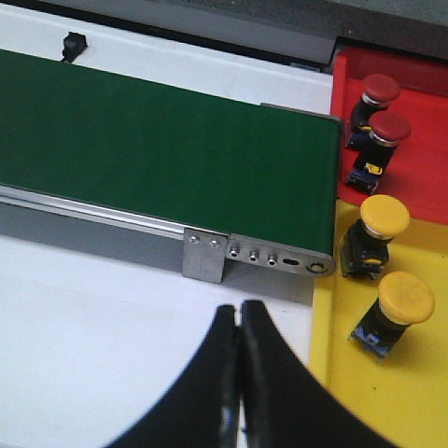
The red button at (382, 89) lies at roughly 441 millimetres from the camera.
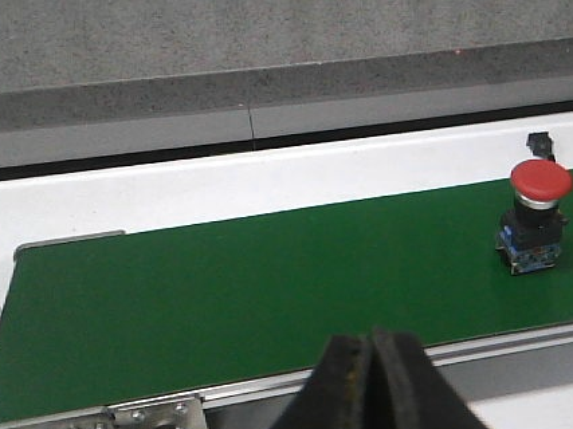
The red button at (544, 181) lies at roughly 409 millimetres from the camera.
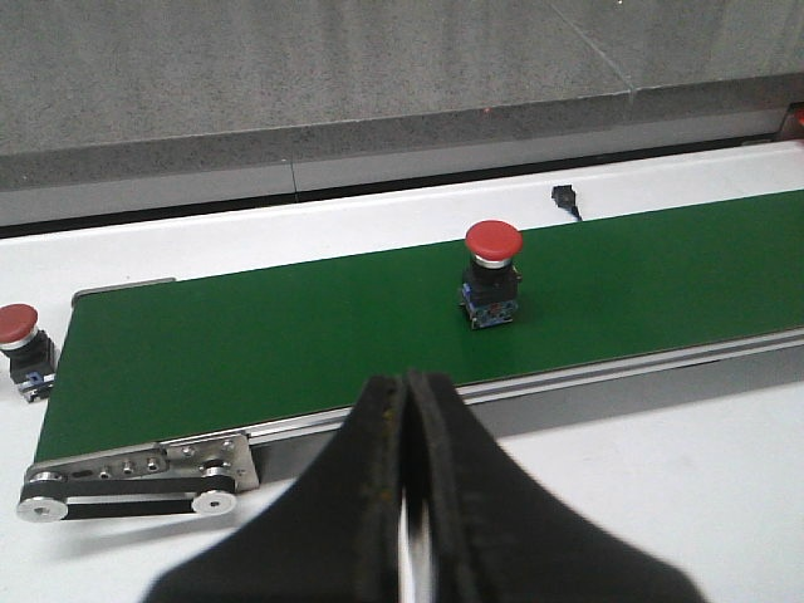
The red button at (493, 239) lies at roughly 407 millimetres from the camera.
